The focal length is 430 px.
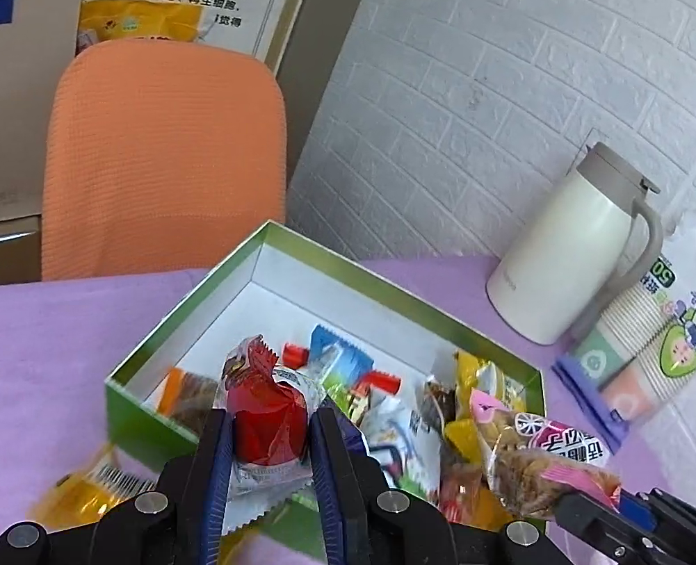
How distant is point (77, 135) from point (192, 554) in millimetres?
540

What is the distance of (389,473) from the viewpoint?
0.689 feet

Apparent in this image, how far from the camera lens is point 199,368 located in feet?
0.971

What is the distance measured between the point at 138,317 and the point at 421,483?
0.239 m

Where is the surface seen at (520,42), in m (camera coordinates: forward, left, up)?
(0.579, -0.295, 0.387)

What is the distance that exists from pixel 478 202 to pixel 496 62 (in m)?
0.244

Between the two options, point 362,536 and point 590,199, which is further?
point 590,199

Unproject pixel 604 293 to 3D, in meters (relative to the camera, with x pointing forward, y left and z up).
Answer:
(0.491, -0.339, -0.008)

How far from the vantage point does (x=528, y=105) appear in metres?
0.594

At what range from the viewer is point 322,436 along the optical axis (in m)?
0.104

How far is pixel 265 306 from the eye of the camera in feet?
1.226

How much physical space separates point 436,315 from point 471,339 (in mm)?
38

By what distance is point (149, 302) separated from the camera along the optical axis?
1.051ft

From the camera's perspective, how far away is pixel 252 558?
207 mm

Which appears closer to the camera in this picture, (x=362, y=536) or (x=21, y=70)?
(x=362, y=536)

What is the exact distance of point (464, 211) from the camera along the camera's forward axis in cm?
71.8
